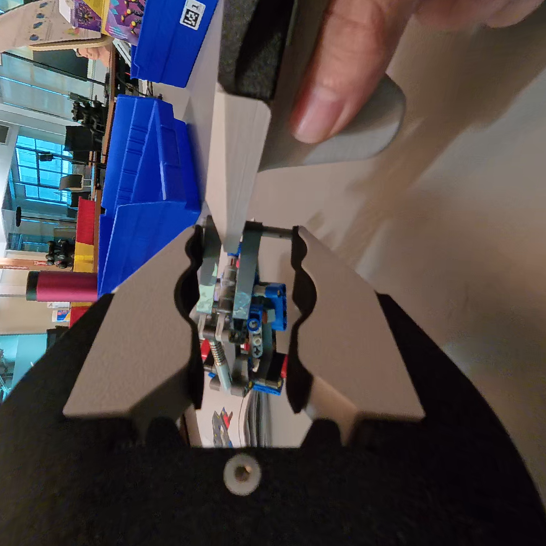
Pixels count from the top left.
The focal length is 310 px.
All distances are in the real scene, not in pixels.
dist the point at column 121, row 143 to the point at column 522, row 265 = 54.5 cm.
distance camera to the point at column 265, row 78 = 7.6 cm.
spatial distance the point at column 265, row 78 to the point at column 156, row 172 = 53.5 cm.
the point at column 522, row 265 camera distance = 12.0 cm.
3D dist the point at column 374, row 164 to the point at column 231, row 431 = 22.2 cm.
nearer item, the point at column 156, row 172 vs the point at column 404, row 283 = The point at column 404, row 283.
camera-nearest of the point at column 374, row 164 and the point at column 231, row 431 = The point at column 374, row 164.
